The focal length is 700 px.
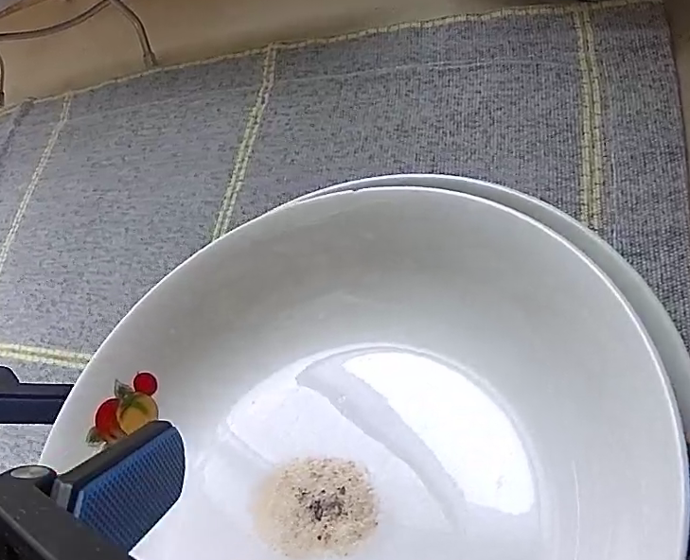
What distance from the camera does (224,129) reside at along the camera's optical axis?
1.014ft

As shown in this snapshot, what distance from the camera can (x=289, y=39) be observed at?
0.323 meters

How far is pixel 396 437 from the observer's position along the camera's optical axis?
15.3 cm

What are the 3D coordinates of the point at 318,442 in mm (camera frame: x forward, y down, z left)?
(160, 38, 6)

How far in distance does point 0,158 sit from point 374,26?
24.1cm

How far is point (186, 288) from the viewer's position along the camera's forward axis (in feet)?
0.573

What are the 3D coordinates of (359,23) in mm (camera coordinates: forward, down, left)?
(308, -118, -5)

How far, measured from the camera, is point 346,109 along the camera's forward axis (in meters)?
0.282

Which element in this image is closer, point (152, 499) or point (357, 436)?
point (152, 499)

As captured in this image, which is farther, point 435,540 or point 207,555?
point 207,555

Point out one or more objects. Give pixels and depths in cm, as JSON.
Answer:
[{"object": "grey cloth", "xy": [343, 113], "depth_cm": 28.2}]

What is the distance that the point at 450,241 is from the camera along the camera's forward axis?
0.508ft

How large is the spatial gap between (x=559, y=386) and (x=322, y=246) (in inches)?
2.57

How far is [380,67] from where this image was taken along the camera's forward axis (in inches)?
11.21

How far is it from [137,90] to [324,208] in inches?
9.18

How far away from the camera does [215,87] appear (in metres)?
0.327

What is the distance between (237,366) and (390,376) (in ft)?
0.135

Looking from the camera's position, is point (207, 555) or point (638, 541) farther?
point (207, 555)
